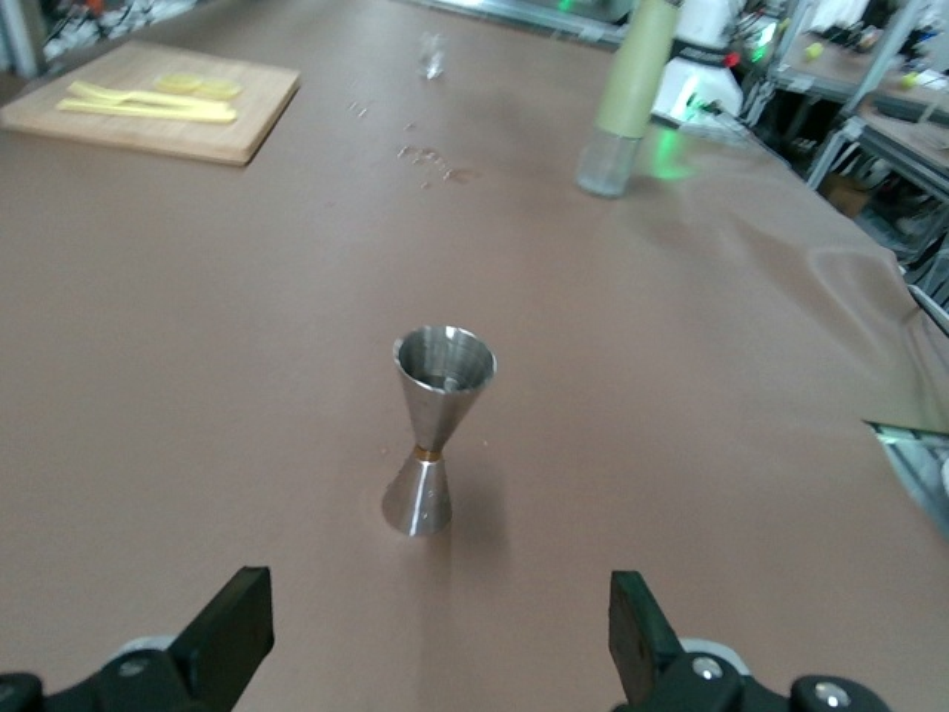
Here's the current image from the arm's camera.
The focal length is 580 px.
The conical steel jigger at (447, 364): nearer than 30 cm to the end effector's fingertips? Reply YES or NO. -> YES.
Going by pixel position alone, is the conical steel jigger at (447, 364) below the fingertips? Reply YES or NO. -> NO.
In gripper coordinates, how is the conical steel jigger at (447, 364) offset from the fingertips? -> Left: 0.7 cm; up: 5.0 cm; forward: 13.6 cm.
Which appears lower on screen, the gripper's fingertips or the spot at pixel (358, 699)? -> The spot at pixel (358, 699).
